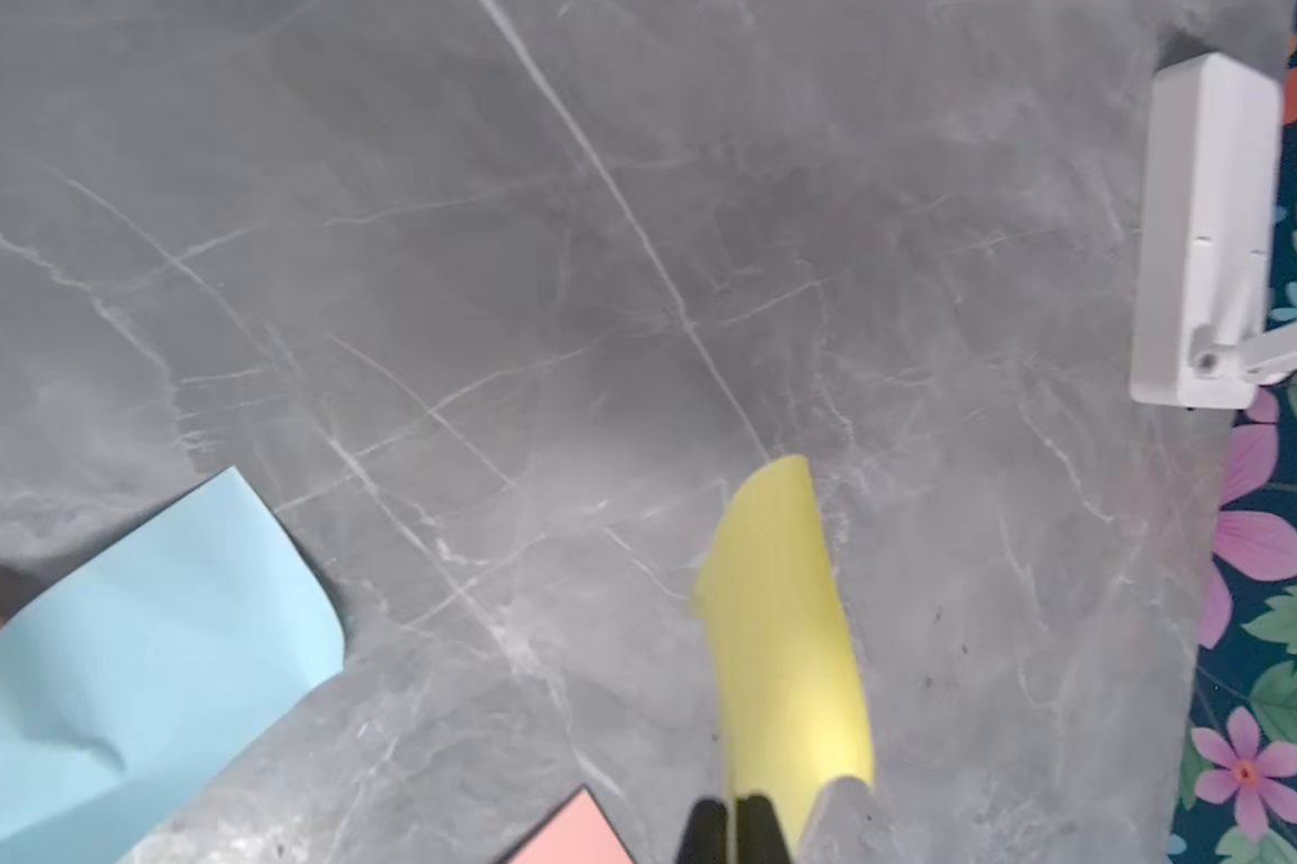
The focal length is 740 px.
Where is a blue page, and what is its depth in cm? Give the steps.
Pixel: (24, 772)
Endpoints: (19, 615), (174, 810)
Size in the image = sqrt((174 - 19)**2 + (810 - 615)**2) = 249 px
True size ~ 5.2 cm
Depth = focal length * true size / size in the image = 740 * 5.2 / 249 = 15.5 cm
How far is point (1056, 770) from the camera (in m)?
0.34
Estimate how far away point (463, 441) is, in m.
0.19
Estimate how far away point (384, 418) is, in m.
0.18
